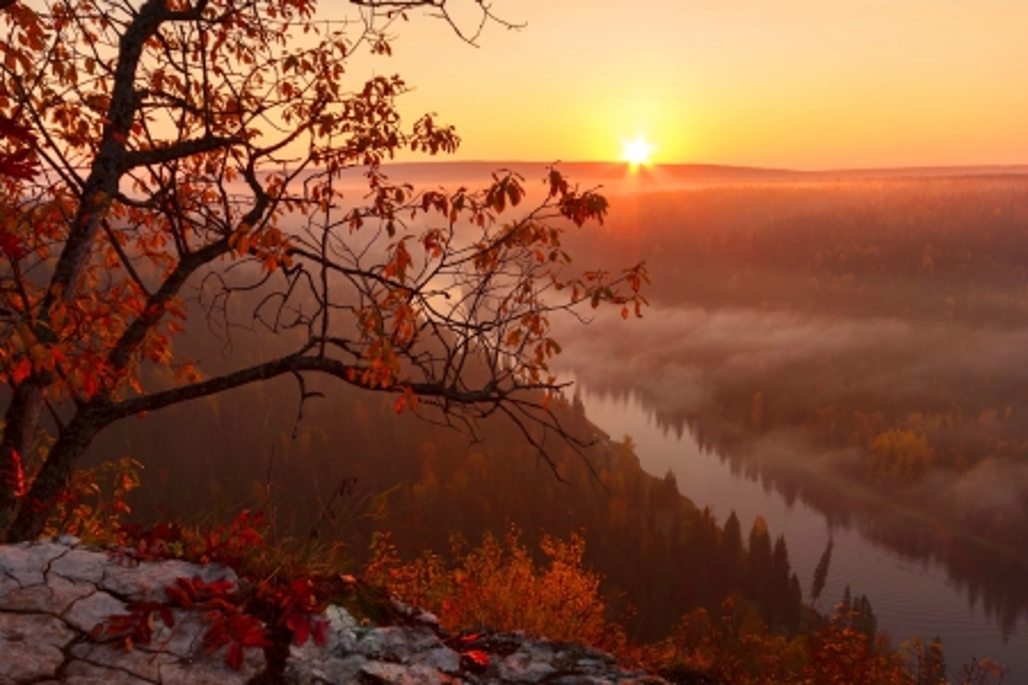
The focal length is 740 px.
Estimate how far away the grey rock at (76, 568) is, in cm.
476.6
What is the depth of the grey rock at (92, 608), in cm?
436.3
